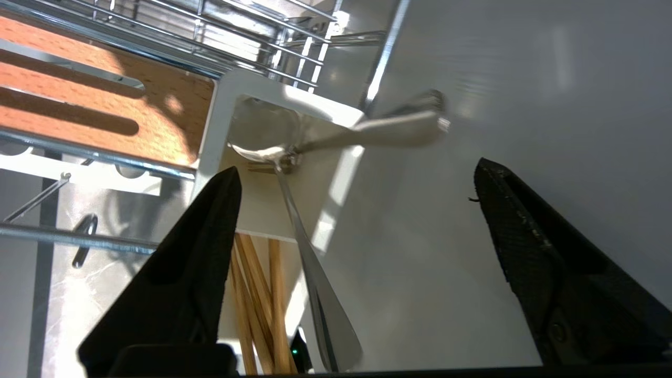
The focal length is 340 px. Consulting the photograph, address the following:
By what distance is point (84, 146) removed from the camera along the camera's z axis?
0.20 meters

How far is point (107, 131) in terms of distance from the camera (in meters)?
0.20

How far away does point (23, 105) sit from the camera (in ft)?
0.61

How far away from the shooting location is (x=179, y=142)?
0.21 meters

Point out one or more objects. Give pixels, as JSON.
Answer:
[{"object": "fork", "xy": [393, 128]}, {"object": "wooden chopsticks", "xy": [262, 300]}, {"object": "spoon", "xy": [294, 210]}, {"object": "slotted wooden strip", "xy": [105, 105]}]

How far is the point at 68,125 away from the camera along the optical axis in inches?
7.62

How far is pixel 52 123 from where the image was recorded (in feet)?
0.63

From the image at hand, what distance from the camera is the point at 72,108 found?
191 millimetres
